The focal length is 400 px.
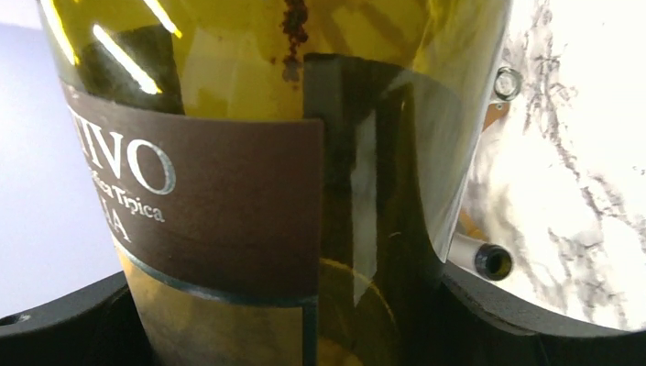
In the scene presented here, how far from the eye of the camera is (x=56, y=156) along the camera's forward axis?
0.65 metres

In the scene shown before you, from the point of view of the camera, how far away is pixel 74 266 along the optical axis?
59.6 cm

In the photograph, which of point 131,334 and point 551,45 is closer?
point 131,334

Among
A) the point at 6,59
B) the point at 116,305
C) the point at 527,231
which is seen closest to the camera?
the point at 116,305

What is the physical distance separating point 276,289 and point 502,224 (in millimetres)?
421

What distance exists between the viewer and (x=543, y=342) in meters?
0.06

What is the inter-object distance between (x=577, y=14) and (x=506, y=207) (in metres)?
0.19

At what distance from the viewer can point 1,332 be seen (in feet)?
0.21

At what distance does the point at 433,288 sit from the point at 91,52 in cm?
8.0

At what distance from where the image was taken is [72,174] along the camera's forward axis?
2.131 feet

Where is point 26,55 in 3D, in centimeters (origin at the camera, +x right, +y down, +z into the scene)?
(-53.9, -23.1, 71.0)

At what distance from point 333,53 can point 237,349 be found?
50 millimetres

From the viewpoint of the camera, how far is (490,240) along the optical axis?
1.456 ft

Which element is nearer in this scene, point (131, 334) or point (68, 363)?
point (68, 363)

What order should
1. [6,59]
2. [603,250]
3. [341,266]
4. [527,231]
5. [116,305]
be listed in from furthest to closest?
[6,59], [527,231], [603,250], [116,305], [341,266]

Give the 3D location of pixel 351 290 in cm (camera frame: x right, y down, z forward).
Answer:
(0.5, 1.8, 6.5)

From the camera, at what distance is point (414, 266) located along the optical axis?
0.07 metres

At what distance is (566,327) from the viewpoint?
6.8 cm

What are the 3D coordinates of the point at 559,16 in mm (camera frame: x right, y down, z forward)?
(226, -160, 387)

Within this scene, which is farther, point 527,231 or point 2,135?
point 2,135

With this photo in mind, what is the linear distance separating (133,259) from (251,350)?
0.082ft

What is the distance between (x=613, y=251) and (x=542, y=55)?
205 millimetres

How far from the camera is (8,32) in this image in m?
0.72
